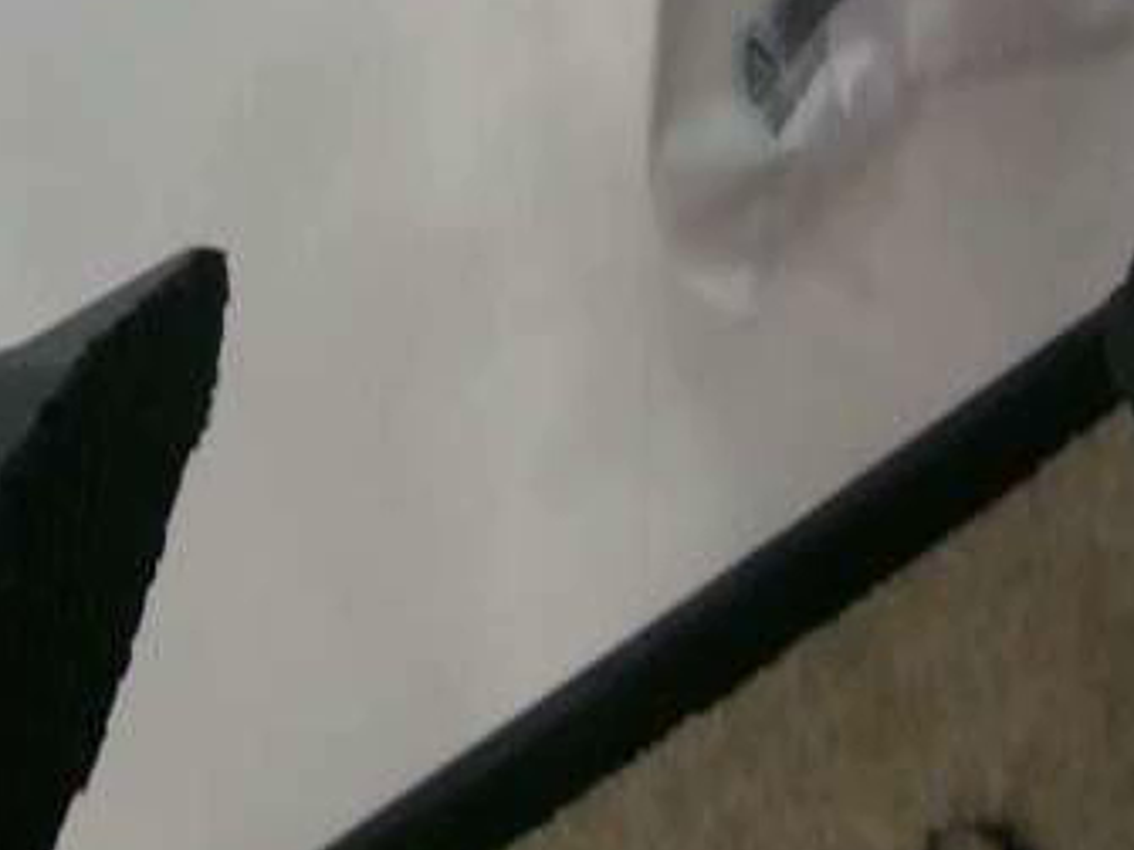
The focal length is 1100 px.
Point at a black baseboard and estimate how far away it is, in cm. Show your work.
Location: (841, 584)
Opposite edges: (543, 703), (597, 781)
Size in the image = √((597 − 543)² + (781 − 703)²) = 95 px
Real size ≈ 4.6 cm
Depth = focal length × real size ÷ size in the image = 1100 × 4.6 ÷ 95 = 53.3 cm
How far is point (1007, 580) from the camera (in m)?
0.52
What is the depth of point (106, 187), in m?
0.35
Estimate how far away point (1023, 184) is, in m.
0.49
